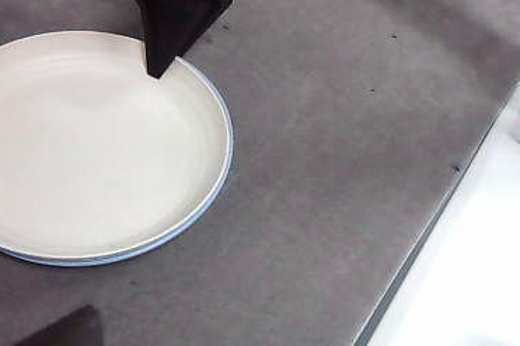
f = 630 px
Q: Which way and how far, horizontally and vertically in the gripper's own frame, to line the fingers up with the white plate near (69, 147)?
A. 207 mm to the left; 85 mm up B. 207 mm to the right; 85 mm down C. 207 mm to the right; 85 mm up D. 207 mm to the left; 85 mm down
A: D. 207 mm to the left; 85 mm down
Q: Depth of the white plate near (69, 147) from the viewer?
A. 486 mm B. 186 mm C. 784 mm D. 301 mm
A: A. 486 mm
